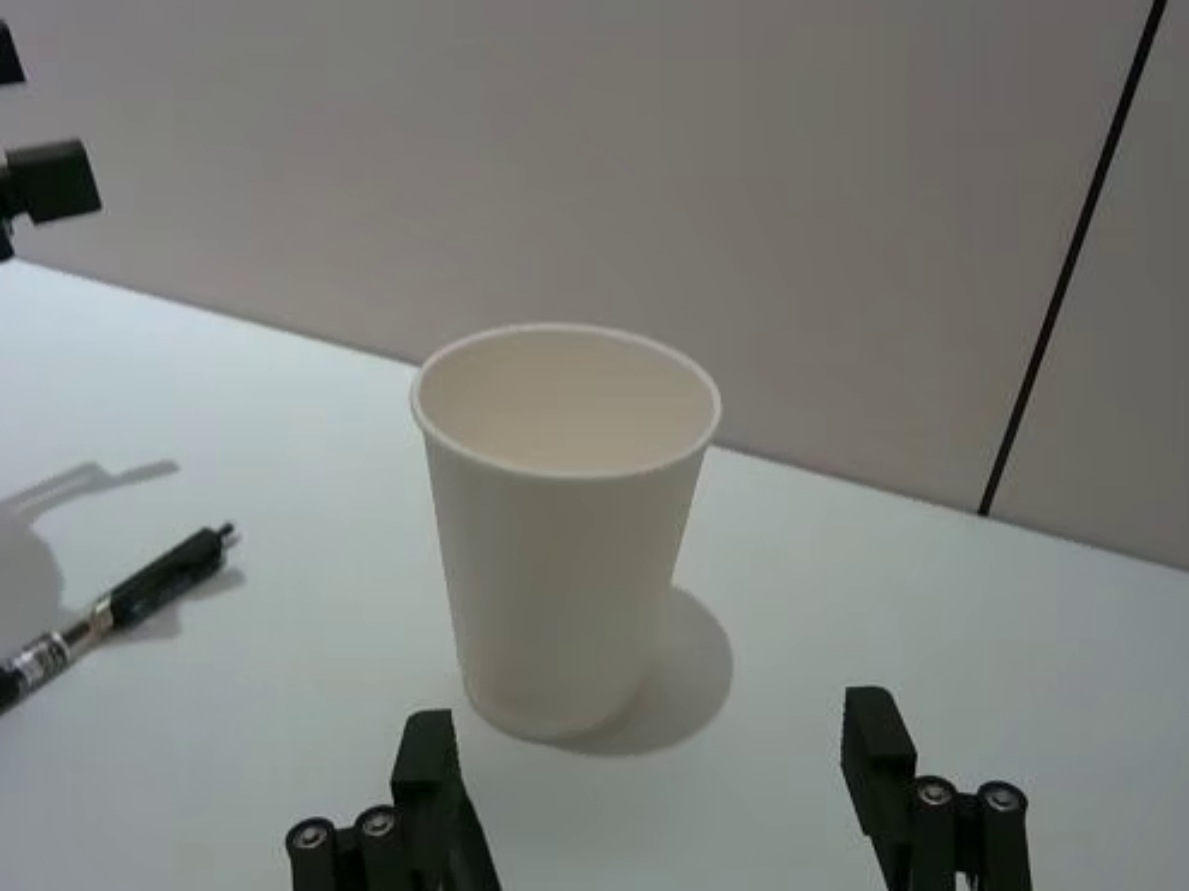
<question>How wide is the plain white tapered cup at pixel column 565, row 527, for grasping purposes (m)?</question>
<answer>0.074 m.</answer>
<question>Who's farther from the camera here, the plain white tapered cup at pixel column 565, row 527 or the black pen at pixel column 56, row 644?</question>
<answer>The black pen.</answer>
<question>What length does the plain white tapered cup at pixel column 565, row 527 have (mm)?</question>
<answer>130 mm.</answer>
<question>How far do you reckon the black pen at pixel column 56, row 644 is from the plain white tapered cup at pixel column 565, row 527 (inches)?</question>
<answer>7.6 in.</answer>
